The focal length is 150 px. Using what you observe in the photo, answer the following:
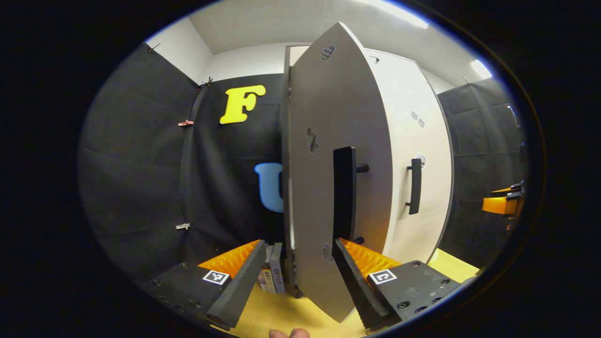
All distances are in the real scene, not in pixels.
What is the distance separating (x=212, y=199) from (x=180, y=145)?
426 mm

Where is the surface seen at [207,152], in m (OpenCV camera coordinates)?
(-0.556, -0.126, 0.777)

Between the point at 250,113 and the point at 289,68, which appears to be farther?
the point at 250,113

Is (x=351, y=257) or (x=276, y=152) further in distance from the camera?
(x=276, y=152)

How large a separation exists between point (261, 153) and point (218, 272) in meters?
0.81

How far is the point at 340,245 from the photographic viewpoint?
0.414 feet

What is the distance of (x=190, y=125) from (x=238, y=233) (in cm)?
83.6

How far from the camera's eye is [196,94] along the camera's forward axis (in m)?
0.75

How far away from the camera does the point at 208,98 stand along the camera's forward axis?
2.575ft

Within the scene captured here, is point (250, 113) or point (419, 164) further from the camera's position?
point (250, 113)

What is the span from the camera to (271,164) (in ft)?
2.74

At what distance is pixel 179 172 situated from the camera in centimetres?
68.6

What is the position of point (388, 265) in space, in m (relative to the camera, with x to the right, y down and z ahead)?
(0.066, 0.080, 0.076)

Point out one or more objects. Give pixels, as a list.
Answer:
- yellow tabletop [281, 312]

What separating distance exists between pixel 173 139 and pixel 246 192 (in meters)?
0.58

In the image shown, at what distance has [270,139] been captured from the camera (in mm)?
838

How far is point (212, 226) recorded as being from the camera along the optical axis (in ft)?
2.51

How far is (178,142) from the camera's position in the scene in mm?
667
